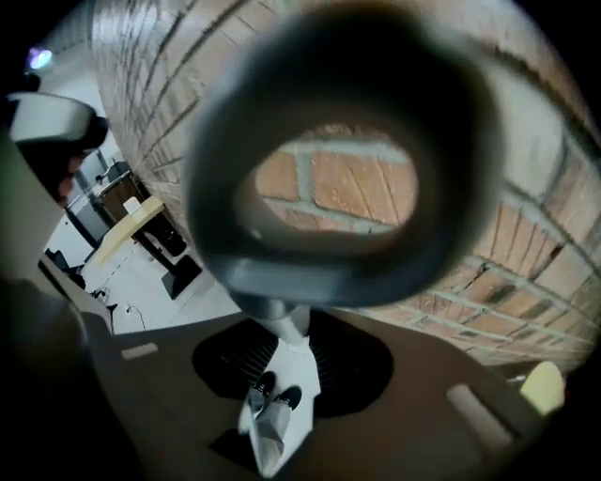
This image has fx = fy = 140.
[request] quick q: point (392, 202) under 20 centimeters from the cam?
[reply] yep
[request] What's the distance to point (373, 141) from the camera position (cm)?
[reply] 7.3 centimeters
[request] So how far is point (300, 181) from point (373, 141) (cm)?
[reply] 6.9 centimeters
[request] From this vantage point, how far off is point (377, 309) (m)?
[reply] 0.207 meters
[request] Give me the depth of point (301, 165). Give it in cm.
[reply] 11.2 centimeters
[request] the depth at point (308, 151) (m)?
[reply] 0.100 meters
